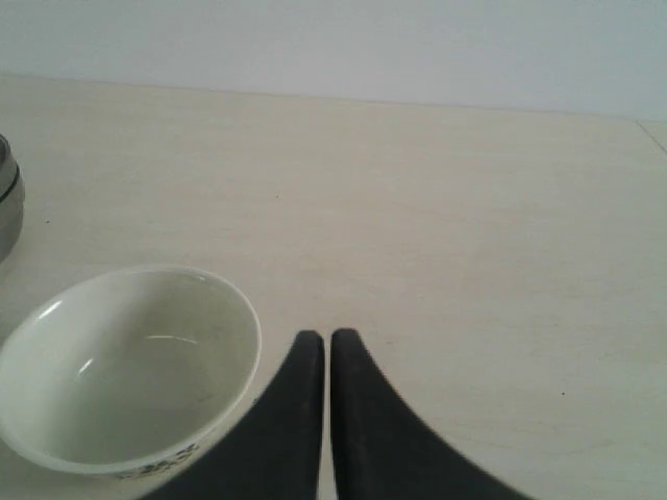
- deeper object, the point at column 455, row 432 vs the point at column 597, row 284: point at column 597, row 284
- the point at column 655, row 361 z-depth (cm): 34.0
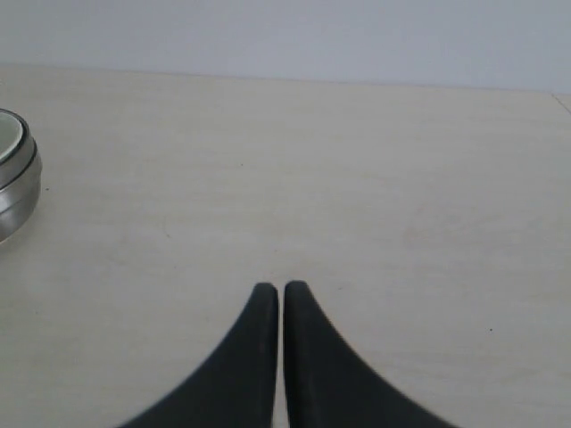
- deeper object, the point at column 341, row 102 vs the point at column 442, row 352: point at column 341, row 102
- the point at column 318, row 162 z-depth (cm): 47.6
